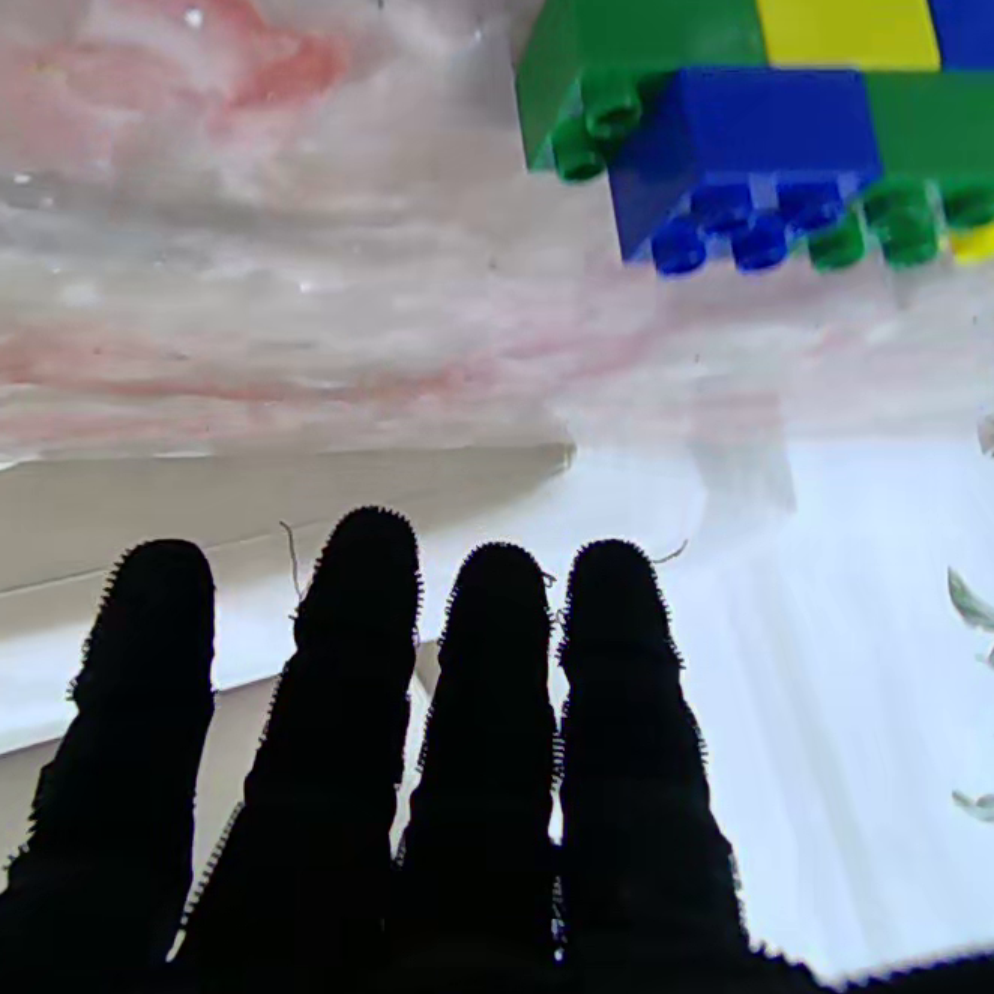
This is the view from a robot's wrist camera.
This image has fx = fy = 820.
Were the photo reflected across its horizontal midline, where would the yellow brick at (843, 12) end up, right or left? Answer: Right
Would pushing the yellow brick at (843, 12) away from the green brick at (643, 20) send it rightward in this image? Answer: Yes
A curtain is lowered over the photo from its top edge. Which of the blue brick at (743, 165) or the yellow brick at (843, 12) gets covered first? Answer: The yellow brick
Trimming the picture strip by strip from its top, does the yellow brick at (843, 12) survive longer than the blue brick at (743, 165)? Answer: No
